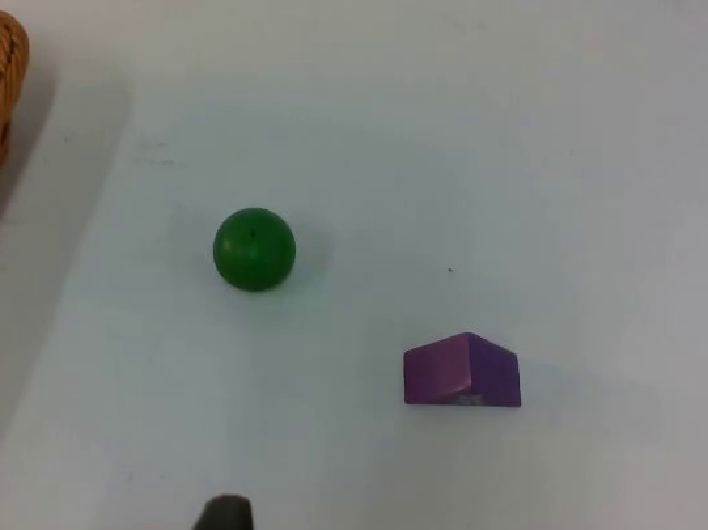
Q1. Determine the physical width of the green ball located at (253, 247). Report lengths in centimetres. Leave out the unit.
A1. 4.4

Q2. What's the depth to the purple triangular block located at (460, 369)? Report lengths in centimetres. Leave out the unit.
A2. 38.9

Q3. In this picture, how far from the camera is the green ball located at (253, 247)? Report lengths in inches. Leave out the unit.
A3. 16.3

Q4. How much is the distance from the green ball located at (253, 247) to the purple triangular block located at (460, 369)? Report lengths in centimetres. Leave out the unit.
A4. 12.2

